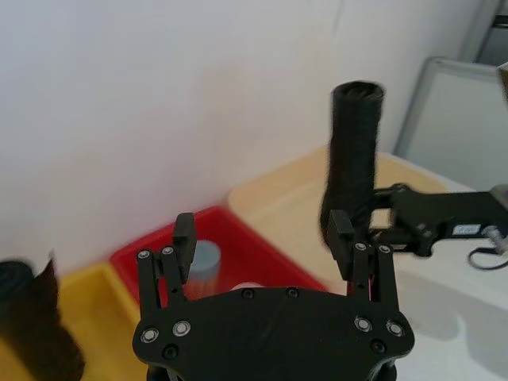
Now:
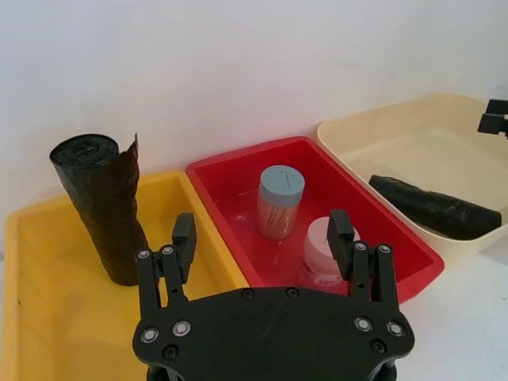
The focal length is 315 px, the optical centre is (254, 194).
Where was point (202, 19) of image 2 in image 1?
[103, 133]
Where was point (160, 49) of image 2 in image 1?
[67, 164]
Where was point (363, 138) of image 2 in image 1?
[272, 194]
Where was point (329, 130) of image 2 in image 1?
[239, 195]
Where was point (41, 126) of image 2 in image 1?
out of view
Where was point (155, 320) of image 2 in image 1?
on the gripper
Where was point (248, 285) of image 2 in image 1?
hidden
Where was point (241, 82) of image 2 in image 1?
[150, 174]
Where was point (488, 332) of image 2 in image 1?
hidden
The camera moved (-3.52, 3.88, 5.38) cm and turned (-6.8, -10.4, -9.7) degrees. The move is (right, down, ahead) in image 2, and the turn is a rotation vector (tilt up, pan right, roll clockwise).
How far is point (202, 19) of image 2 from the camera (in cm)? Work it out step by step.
Same point in image 1: (103, 133)
Lens distortion: small
Without the rotation = (103, 133) rotated by (6.8, 10.4, 9.7) degrees = (179, 79)
Parallax in y = 79 - 19 = 60 px
Pixels from centre = 79 - 194 = -115 px
Depth = (focal length · move down - pixels from centre · move ahead) / parallax = (315 · 3.88 - (-115) · 5.38) / 60 = (1222.2 - (-618.7)) / 60 = 1840.9 / 60 = 30.7 cm
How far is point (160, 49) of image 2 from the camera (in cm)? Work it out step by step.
Same point in image 1: (67, 164)
Lens distortion: small
Without the rotation = (67, 164) rotated by (6.8, 10.4, 9.7) degrees = (144, 105)
Parallax in y = 105 - 49 = 56 px
Pixels from centre = 105 - 194 = -89 px
Depth = (focal length · move down - pixels from centre · move ahead) / parallax = (315 · 3.88 - (-89) · 5.38) / 56 = (1222.2 - (-478.82)) / 56 = 1701.02 / 56 = 30.4 cm
